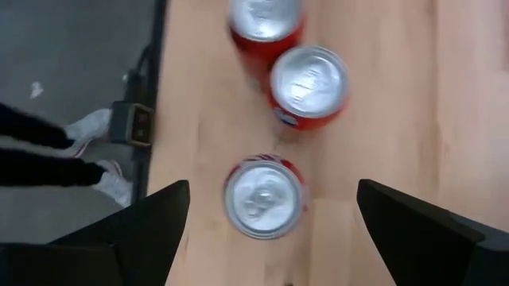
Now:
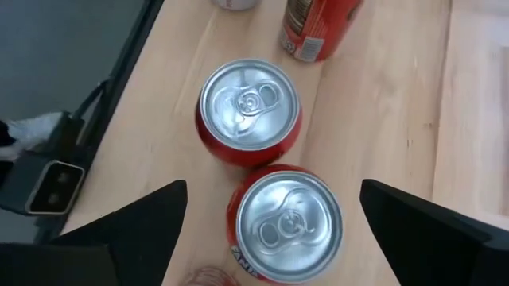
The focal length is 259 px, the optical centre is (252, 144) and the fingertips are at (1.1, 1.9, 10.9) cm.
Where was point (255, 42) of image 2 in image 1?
out of view
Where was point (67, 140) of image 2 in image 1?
[136, 91]
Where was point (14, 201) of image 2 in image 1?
[119, 134]
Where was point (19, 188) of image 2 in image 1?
[119, 125]
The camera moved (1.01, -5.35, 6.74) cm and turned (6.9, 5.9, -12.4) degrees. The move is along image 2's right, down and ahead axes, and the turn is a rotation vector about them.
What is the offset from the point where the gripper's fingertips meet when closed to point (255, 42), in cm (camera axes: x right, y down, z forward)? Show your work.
Match in image 1: out of view, so can't triangulate
Depth ≈ 29.0 cm
Right of the camera ≈ 0.4 cm
Down from the camera ≈ -11.6 cm
From the fingertips = (right, down, depth) − fingertips = (0.4, -11.6, 29.0) − (1.1, 1.9, 10.9) = (-0.7, -13.5, 18.1) cm
Between the fingers? no
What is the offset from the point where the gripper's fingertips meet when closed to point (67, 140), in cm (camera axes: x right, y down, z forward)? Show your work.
Match in image 1: (136, 91)
Lens distortion: small
With the camera's turn undone = (136, 91) rotated by (-6.9, -5.9, 12.4) degrees = (117, 94)
Parallax in x = 117 − 67 = 50 px
Pixels from centre = 117 − 252 = -135 px
Depth = (focal length × move right − pixels from centre × move ahead) ÷ parallax = (259 × 1.01 − (-135) × 6.74) ÷ 50 = (261.59 − (-909.9)) ÷ 50 = 1171.49 ÷ 50 = 23.4 cm
Right of the camera ≈ -16.9 cm
Down from the camera ≈ -0.4 cm
From the fingertips = (right, down, depth) − fingertips = (-16.9, -0.4, 23.4) − (1.1, 1.9, 10.9) = (-18.0, -2.3, 12.5) cm
Between the fingers? no
